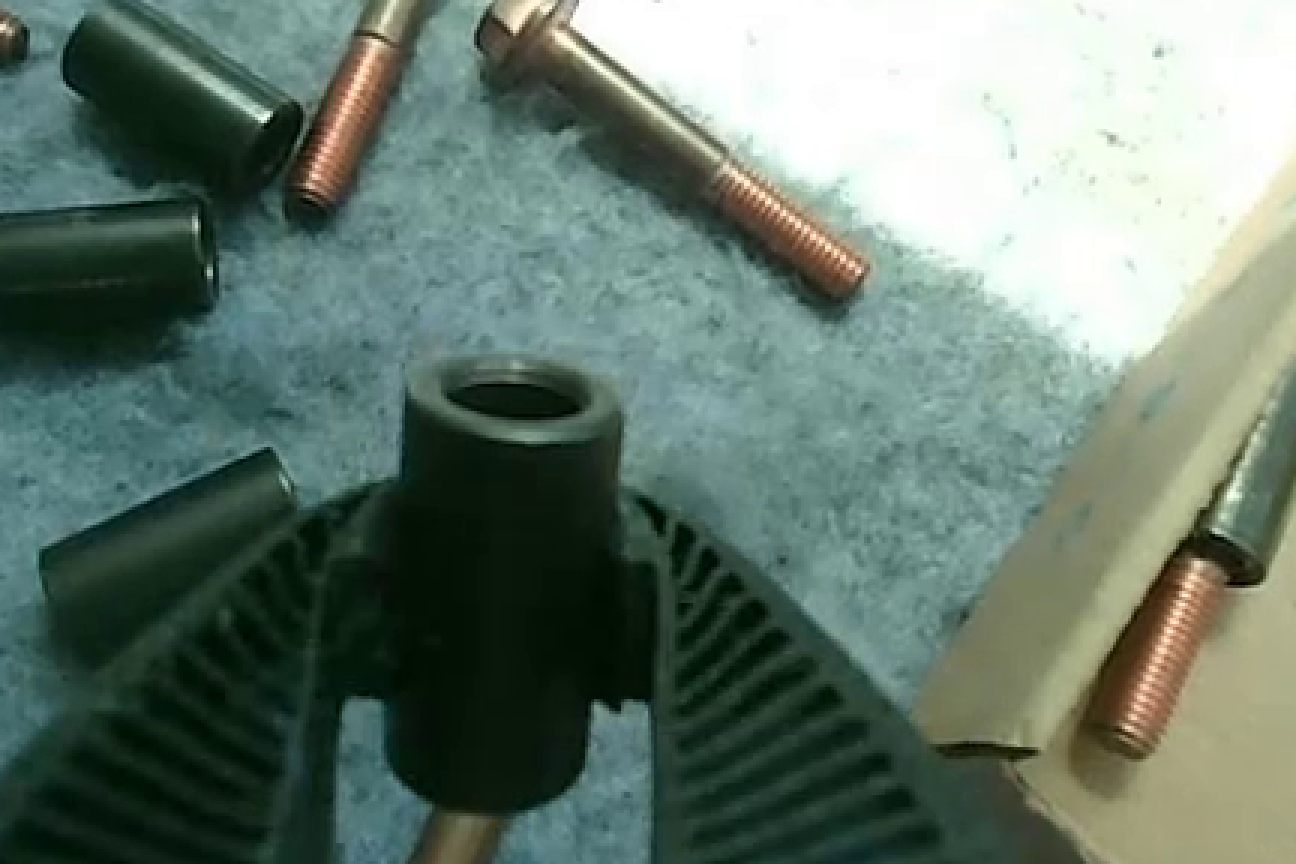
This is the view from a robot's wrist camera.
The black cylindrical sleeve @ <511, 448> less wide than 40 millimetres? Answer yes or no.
yes

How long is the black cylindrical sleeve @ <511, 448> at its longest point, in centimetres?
4.1 centimetres.

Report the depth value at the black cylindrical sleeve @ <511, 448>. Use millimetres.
Roughly 112 millimetres.

